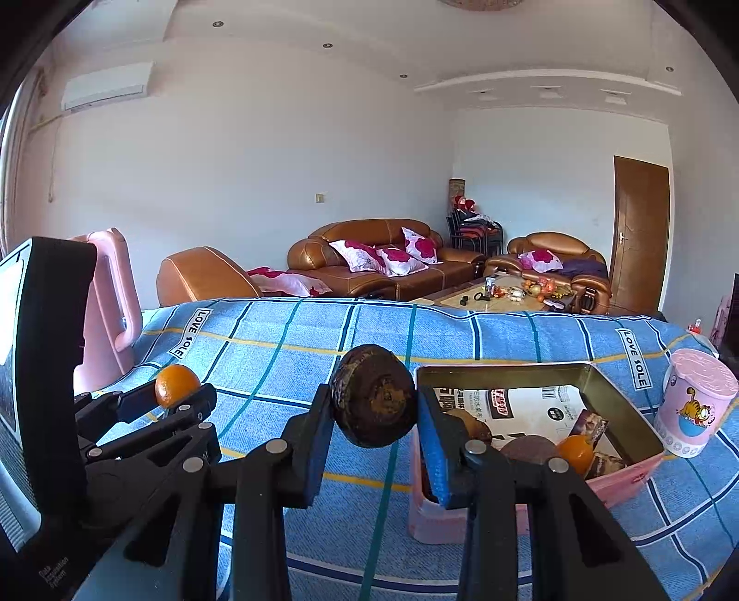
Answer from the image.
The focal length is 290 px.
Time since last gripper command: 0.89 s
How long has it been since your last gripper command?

It has been 0.89 s since the last gripper command.

How far is the spot at <487, 136> from me, looking through this camera (centimeters)? No need to be exact.

345 cm

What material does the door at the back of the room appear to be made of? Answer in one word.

Wood

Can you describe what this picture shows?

A living room with brown sofas and patterned cushions is seen beyond a surface covered with a blue checked cloth, where black gripper jaws hold a dark round item beside an open tin of assorted items.

Is the spot at <294, 370> or is the dark brown round fruit seen at <373, 401> the farther one from the camera?

the spot at <294, 370>

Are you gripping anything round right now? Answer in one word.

Yes

Can you estimate how far the spot at <362, 508> is from the dark brown round fruit seen at <373, 401> (centimeters)? No need to be exact.

11 cm

